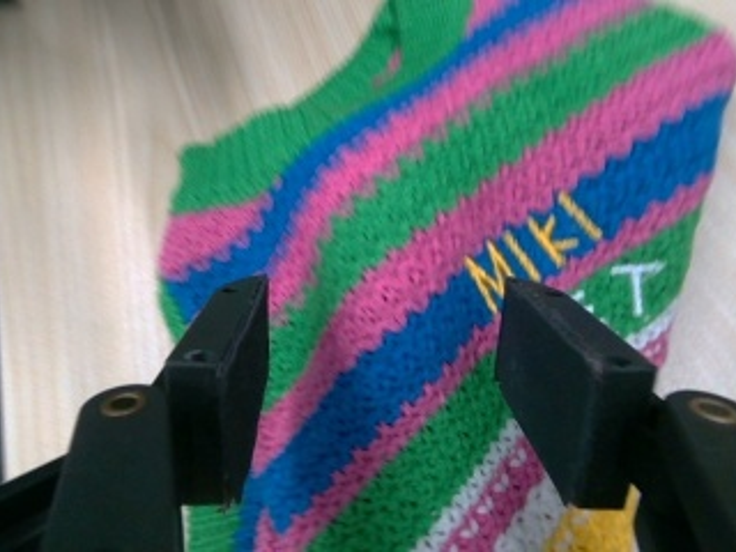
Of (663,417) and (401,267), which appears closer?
(663,417)

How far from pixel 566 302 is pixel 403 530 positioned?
0.176 ft

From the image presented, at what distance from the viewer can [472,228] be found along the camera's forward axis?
0.131 meters

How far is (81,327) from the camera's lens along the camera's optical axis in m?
0.156

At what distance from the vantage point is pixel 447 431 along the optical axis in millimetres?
101

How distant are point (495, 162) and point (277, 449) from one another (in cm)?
9.1

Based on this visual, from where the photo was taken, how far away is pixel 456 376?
0.343ft

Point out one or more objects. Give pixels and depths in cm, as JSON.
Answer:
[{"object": "yellow lettering", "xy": [525, 254], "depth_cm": 11.4}]

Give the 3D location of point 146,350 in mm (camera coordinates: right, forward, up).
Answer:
(-68, 149, -23)

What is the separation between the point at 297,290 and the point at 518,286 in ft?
0.185

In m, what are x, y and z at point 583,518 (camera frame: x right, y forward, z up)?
(0.040, 0.095, -0.045)

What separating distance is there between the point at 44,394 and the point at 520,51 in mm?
177

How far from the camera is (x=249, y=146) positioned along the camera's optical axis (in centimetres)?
16.4

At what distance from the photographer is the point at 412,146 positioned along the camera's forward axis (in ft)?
0.457

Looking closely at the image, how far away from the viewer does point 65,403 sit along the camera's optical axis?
0.147 metres

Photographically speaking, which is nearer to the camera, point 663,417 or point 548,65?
point 663,417

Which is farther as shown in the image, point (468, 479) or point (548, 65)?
point (548, 65)

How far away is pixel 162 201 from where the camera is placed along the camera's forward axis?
0.553 feet
